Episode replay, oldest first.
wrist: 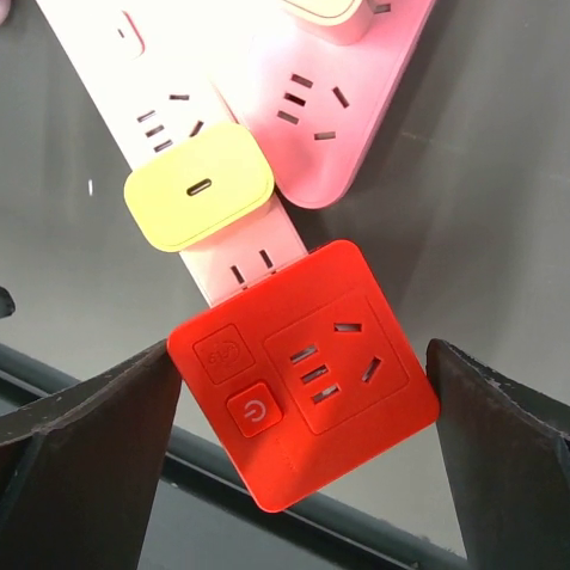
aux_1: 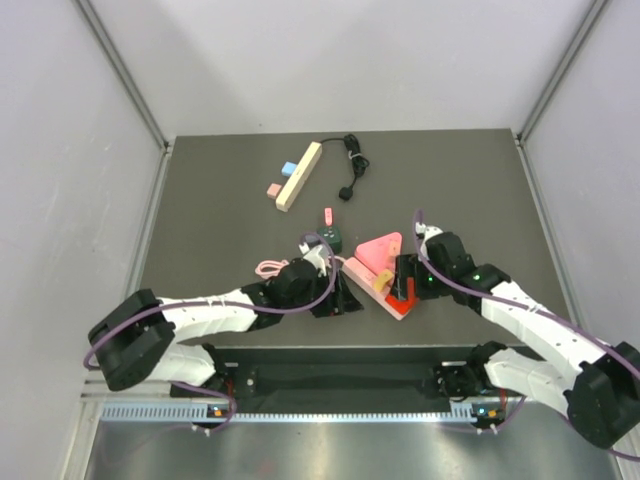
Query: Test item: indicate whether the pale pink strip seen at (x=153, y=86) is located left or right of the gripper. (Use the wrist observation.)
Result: For the pale pink strip seen at (x=153, y=86), it's left.
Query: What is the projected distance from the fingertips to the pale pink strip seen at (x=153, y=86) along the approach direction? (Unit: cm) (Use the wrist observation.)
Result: 9.1 cm forward.
